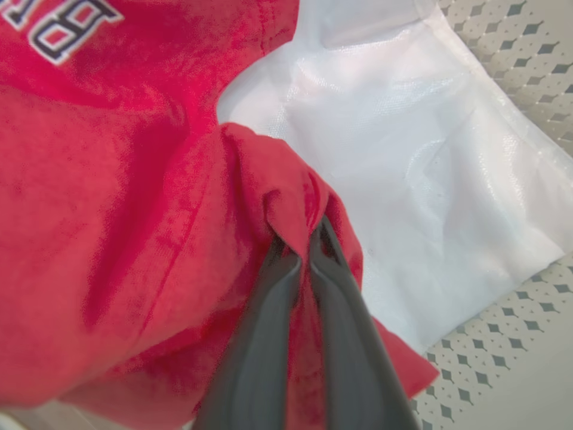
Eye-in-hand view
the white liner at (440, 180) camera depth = 0.177m.
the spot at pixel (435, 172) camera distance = 0.177m.
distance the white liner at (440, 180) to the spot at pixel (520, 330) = 0.092m.
